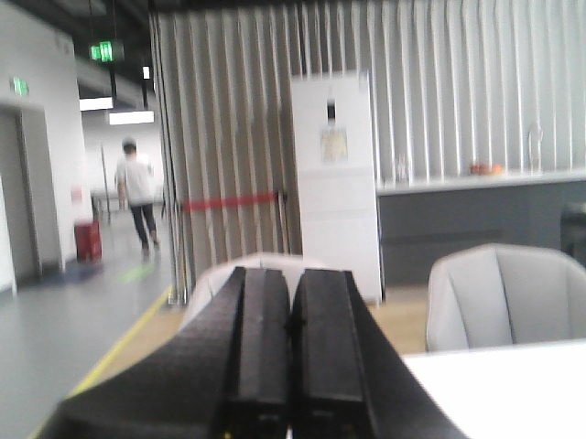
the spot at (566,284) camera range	110.5 centimeters
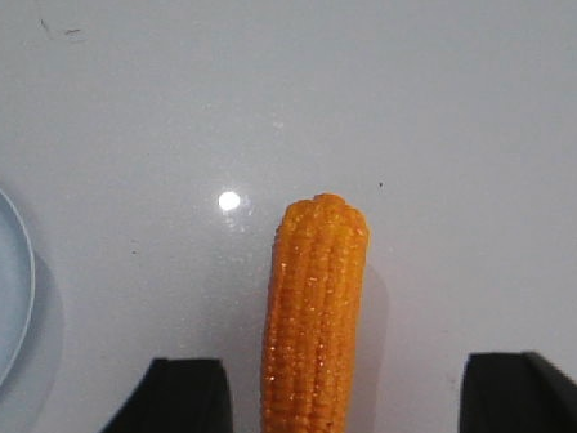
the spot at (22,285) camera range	34.9 centimeters
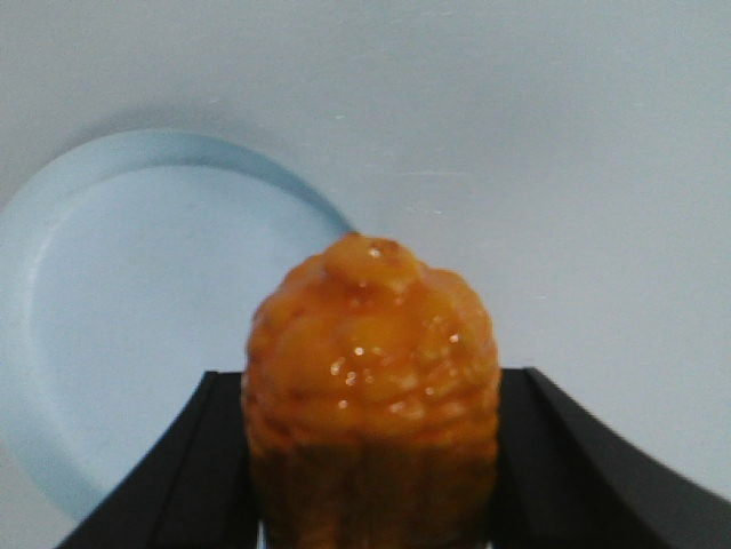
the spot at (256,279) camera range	23.3 centimeters
